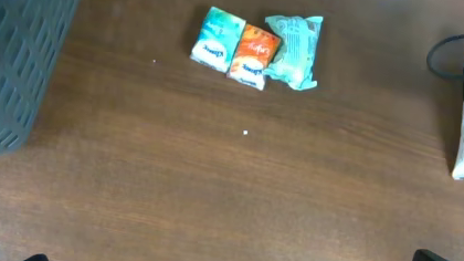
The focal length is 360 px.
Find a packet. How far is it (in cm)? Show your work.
Location: (259, 44)
Edge pixels: (245, 83), (263, 30)
Size in pixels = sqrt((263 - 245)**2 + (83 - 30)**2) = 56 px
True size ~ 7.6 cm
Distance from the camera = focal length * true size / size in pixels = 360 * 7.6 / 56 = 48.9 cm
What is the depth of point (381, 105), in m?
0.527
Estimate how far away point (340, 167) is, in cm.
49.0
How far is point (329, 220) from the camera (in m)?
0.470
